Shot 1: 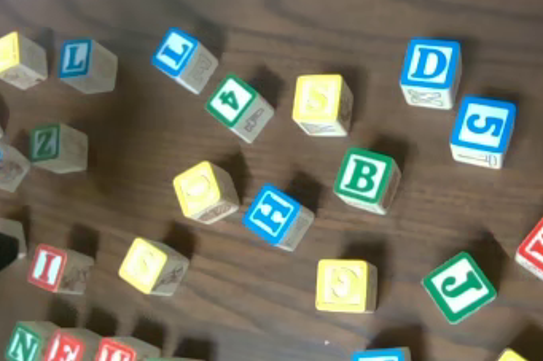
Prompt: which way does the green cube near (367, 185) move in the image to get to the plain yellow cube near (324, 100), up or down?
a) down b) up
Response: b

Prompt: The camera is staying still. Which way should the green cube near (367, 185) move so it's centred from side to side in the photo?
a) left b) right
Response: a

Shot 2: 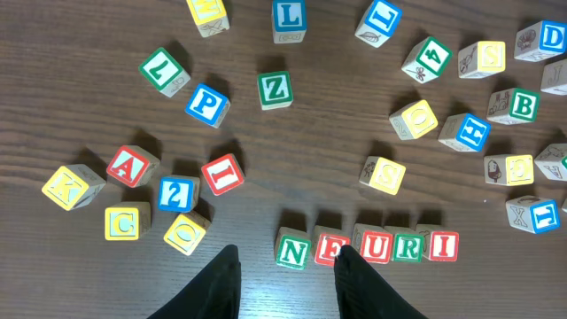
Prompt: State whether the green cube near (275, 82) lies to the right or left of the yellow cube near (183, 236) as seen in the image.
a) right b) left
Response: a

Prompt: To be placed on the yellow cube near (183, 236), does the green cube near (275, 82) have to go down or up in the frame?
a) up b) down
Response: b

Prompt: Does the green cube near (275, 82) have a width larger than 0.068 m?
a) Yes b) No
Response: b

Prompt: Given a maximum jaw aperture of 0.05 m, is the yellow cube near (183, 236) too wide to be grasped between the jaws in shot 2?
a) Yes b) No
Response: b

